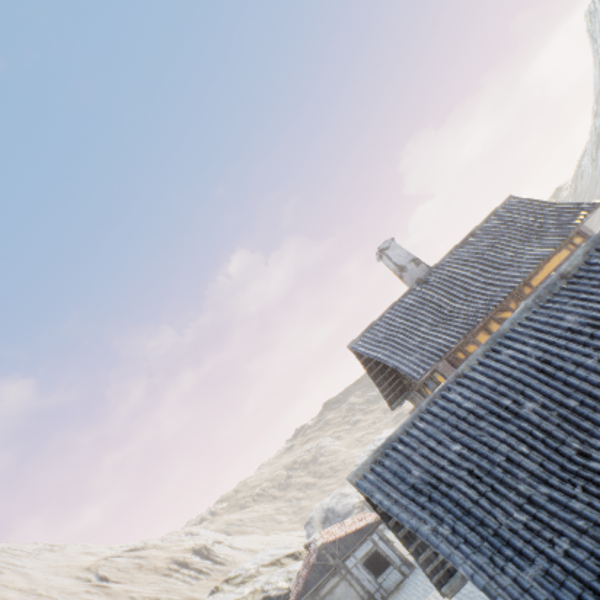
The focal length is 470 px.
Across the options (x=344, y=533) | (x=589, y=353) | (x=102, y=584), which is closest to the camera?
(x=589, y=353)

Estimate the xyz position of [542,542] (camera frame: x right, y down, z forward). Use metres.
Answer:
(3.15, 3.21, 6.11)

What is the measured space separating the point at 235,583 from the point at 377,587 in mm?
18508

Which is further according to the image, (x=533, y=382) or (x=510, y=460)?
(x=533, y=382)

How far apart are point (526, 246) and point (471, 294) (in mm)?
3047

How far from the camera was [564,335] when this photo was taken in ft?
28.0

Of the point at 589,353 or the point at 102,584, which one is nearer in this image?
the point at 589,353

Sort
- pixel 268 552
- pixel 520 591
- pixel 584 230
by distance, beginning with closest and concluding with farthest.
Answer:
pixel 520 591, pixel 584 230, pixel 268 552

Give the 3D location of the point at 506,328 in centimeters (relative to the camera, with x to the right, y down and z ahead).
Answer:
(383, 61, 922)

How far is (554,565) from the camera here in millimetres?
5813

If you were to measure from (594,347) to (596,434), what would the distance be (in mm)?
1705

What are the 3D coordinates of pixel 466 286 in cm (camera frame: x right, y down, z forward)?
(649, -39, 1944)

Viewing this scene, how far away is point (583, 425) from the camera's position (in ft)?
23.7

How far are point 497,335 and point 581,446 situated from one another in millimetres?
2609

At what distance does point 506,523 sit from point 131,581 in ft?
236

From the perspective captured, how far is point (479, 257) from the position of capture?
2031 centimetres

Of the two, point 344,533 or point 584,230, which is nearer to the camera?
point 584,230

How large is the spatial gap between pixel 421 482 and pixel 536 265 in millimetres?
13190

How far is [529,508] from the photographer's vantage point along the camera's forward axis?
652 centimetres

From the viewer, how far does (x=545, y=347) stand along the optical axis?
852 cm

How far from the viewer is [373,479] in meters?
7.90

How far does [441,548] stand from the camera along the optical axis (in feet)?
21.5

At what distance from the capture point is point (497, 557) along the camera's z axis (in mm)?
6168
